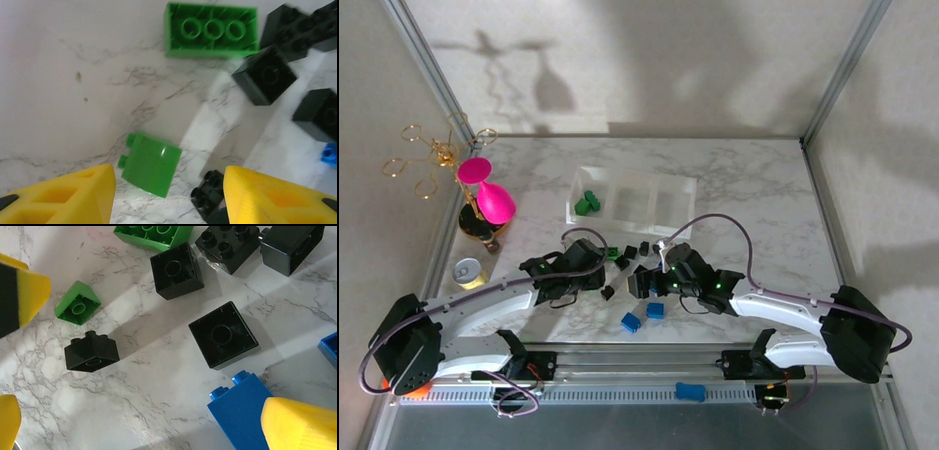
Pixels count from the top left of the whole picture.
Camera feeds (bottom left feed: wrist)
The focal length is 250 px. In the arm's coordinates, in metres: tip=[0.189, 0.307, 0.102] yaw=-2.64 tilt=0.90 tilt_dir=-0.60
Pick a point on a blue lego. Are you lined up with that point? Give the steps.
Blue lego: at (243, 412)
Where the gripper would land, going straight down: (207, 407)
Offset right in the image ≈ 0.027 m
Offset up in the image ≈ -0.002 m
Image right, in the arm's axes = (cos(yaw), sin(yaw)) = (cos(-2.64), sin(-2.64)) = (-0.877, -0.481)
Image up, in the arm's axes = (-sin(yaw), cos(yaw)) = (0.481, -0.877)
Move = offset right × image right + offset up × image up = 0.027 × (-0.877, -0.481) + (-0.002) × (0.481, -0.877) = (-0.025, -0.011) m
New position = tip + move = (0.189, 0.307) + (-0.025, -0.011) = (0.164, 0.296) m
Length of the move = √((-0.025)² + (-0.011)²) = 0.027 m
Lined up (within 0.02 m)? 0.027 ≥ 0.02, so no
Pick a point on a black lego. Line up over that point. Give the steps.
Black lego: at (223, 334)
Where the gripper would land, going straight down: (207, 407)
Offset right in the image ≈ 0.020 m
Offset up in the image ≈ 0.043 m
Image right, in the arm's axes = (cos(yaw), sin(yaw)) = (cos(-2.64), sin(-2.64)) = (-0.877, -0.481)
Image up, in the arm's axes = (-sin(yaw), cos(yaw)) = (0.481, -0.877)
Move = offset right × image right + offset up × image up = 0.020 × (-0.877, -0.481) + 0.043 × (0.481, -0.877) = (0.003, -0.047) m
New position = tip + move = (0.189, 0.307) + (0.003, -0.047) = (0.192, 0.260) m
Length of the move = √(0.003² + (-0.047)²) = 0.047 m
Lined up already (within 0.02 m)? 0.047 ≥ 0.02, so no
